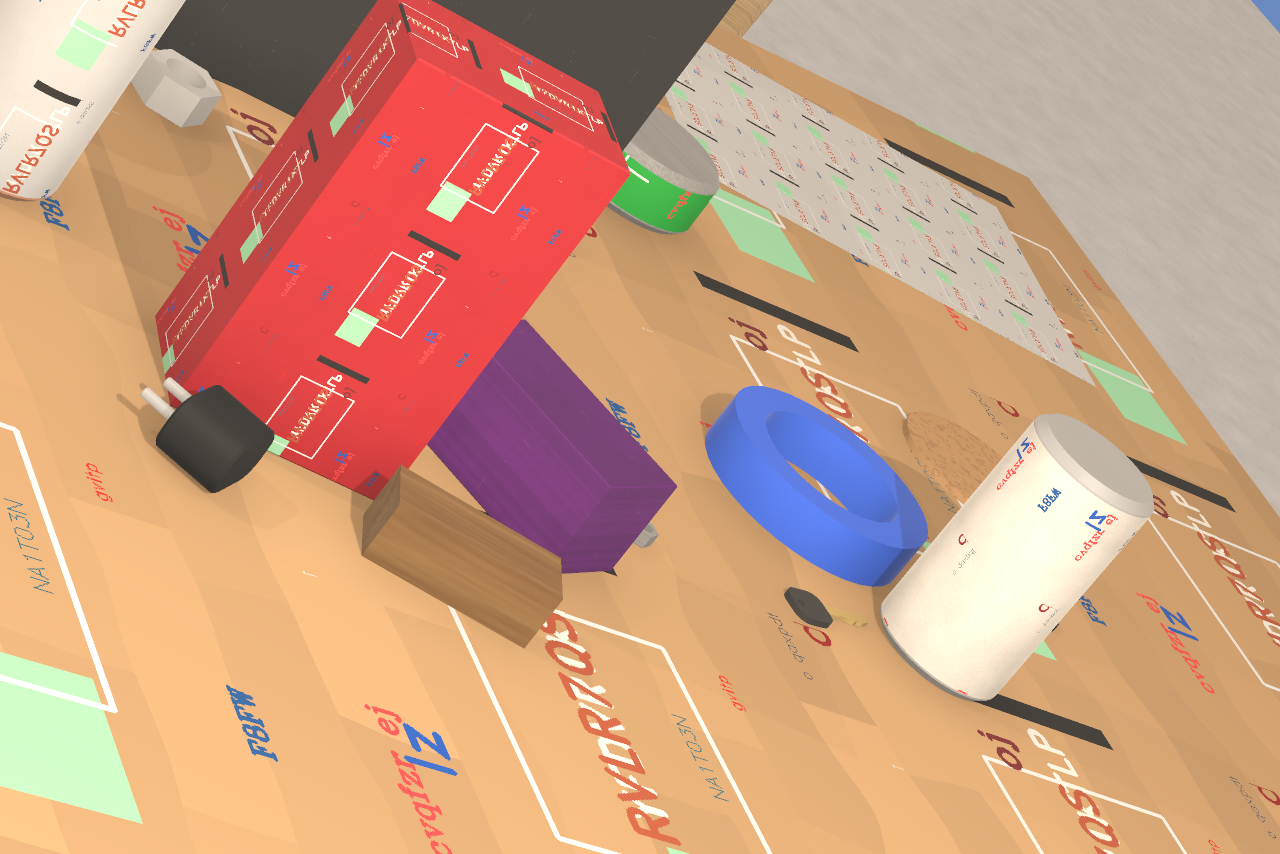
Camera-to-nut near x=176, y=88 range?
5.1 ft
If you stretched a string from the can near x=1016, y=557 straight to the nut near x=176, y=88, how long would it be?
1.4 ft
Tell me which of the spot at pixel x=224, y=283 and the spot at pixel x=185, y=111 sits nearer to the lens.
the spot at pixel x=224, y=283
At what distance from the camera does the spot at pixel x=529, y=428 appear?
4.7 ft
Does the can near x=1016, y=557 appear closer to the camera than the spot at pixel x=880, y=91 in this picture?
yep
is the spot at pixel x=177, y=534 nearer to camera compared to the key near x=819, y=611
yep
